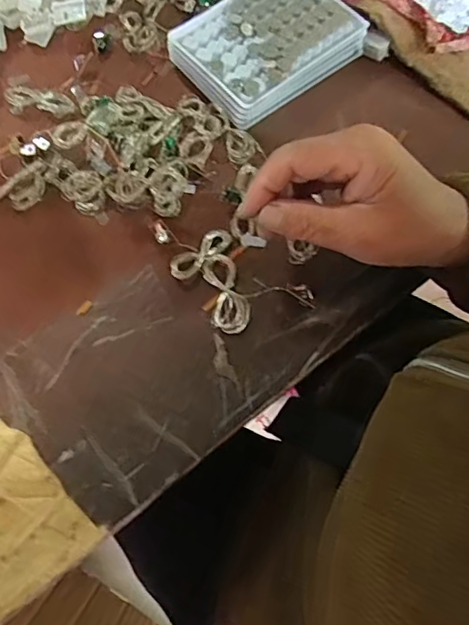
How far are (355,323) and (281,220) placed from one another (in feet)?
0.32

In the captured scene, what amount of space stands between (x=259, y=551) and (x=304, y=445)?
0.08 meters

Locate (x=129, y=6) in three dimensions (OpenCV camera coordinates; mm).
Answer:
(-90, -267, 413)

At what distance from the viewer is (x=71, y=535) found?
0.30 meters

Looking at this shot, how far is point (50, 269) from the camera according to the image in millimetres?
339

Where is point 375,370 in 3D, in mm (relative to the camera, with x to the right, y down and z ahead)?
(97, 38, 394)

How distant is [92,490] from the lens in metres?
0.30

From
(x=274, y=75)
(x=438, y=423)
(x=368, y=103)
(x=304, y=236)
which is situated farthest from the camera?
(x=368, y=103)

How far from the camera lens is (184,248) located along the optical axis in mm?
352

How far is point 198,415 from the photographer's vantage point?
32.3 centimetres

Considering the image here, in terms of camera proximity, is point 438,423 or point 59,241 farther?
point 59,241

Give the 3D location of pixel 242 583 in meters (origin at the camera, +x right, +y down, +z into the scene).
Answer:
(0.002, 0.180, 0.381)

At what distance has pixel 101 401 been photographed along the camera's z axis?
319 millimetres

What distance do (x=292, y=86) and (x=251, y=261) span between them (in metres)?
0.14

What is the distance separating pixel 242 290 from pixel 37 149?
0.577 feet

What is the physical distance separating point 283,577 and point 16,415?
0.20m

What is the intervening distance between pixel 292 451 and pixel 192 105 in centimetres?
26.5

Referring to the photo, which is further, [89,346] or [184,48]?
[184,48]

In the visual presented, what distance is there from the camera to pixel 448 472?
0.753ft

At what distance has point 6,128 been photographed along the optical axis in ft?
1.20

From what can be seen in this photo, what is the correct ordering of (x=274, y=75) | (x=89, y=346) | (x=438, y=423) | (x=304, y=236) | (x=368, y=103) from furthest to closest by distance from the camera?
(x=368, y=103) > (x=274, y=75) > (x=89, y=346) > (x=304, y=236) > (x=438, y=423)

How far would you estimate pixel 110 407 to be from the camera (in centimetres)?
31.9
